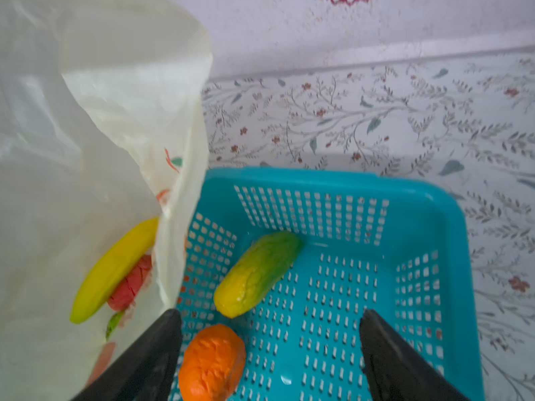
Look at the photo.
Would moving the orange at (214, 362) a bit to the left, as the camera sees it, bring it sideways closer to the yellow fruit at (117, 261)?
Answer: Yes
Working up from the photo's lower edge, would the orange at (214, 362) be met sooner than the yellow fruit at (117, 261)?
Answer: Yes
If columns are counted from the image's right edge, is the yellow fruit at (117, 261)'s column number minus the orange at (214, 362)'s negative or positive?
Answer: Positive
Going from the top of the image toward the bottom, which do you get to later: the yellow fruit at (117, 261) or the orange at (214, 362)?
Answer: The orange
